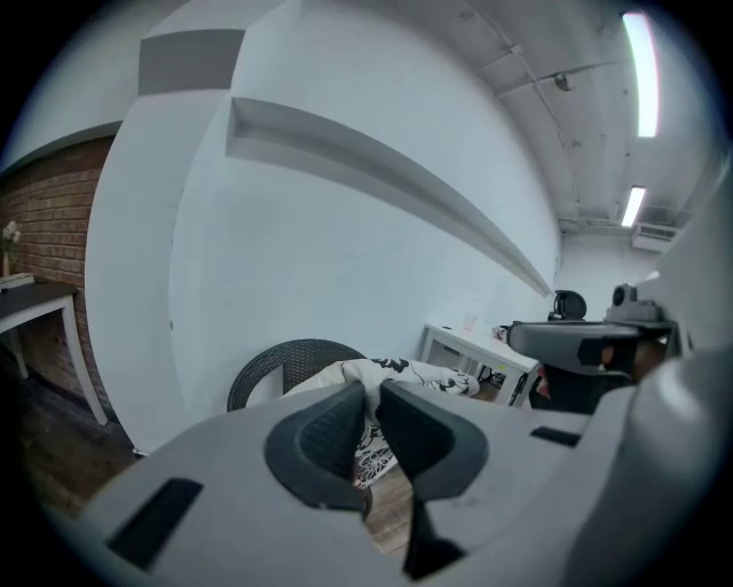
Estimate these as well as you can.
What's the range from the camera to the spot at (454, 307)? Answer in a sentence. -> The range from the camera to the spot at (454, 307) is 111.7 cm.
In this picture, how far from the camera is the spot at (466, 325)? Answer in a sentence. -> Seen from the camera, the spot at (466, 325) lies at a depth of 102.5 cm.
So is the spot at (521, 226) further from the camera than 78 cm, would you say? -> Yes.
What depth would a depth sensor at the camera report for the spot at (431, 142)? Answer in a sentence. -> Looking through the camera, the spot at (431, 142) is about 63.1 cm away.
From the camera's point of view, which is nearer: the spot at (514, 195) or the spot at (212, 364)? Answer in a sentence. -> The nearer to the camera, of the spot at (514, 195) and the spot at (212, 364), is the spot at (212, 364).
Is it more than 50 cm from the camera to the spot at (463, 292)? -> Yes.
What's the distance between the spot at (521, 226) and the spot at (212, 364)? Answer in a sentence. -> The spot at (521, 226) and the spot at (212, 364) are 233.1 cm apart.
